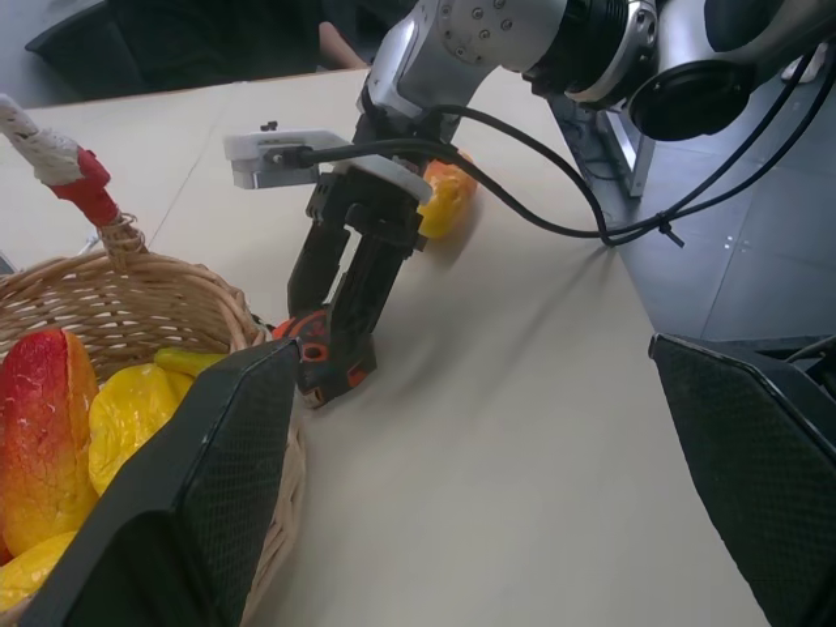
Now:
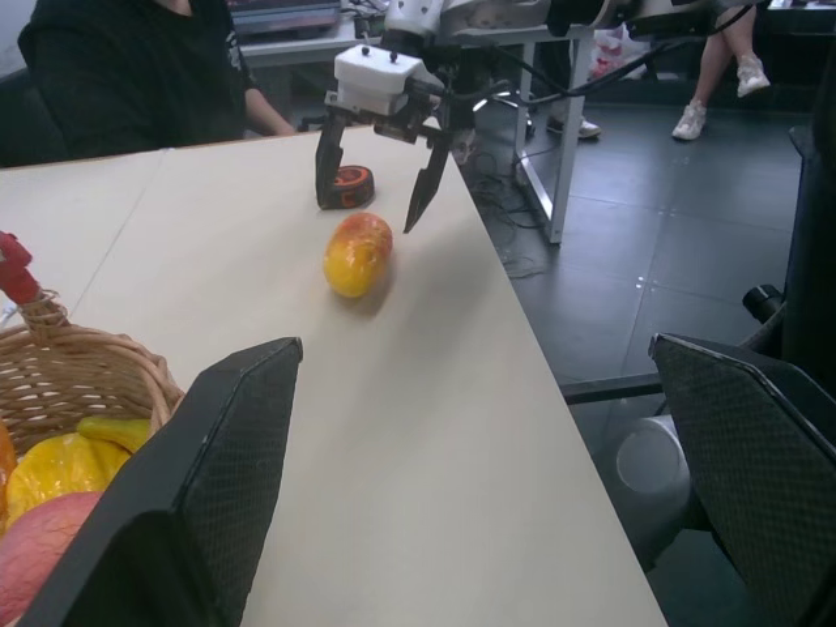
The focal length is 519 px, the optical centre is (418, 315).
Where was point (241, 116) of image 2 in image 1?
[314, 50]
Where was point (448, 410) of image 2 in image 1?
[537, 365]
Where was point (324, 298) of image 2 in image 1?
hidden
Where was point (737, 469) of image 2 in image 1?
on the gripper
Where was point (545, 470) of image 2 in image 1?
[646, 438]
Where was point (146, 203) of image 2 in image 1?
[221, 136]
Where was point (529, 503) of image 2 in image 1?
[627, 472]
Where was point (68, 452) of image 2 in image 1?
[146, 382]
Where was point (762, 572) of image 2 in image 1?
on the gripper
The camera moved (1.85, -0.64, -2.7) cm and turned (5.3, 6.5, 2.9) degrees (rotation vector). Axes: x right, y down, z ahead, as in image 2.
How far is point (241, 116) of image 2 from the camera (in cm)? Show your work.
Same point in image 1: (314, 50)
Lens distortion: small
Without the rotation = (314, 50) rotated by (-5.3, -6.5, -2.9) degrees = (245, 108)
Parallax in y = 108 - 116 = -8 px, too small to triangulate
Depth by eye ≈ 98.2 cm
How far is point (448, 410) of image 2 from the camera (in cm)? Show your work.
Same point in image 1: (537, 365)
Lens distortion: small
Without the rotation = (537, 365) rotated by (-5.3, -6.5, -2.9) degrees = (481, 408)
Parallax in x = 481 - 448 = 33 px
Pixels from centre = 481 - 418 = 63 px
Depth = (focal length × move right - pixels from centre × move ahead) / parallax = (519 × 1.85 - 63 × (-2.7)) / 33 = (960.15 - (-170.1)) / 33 = 1130.25 / 33 = 34.2 cm
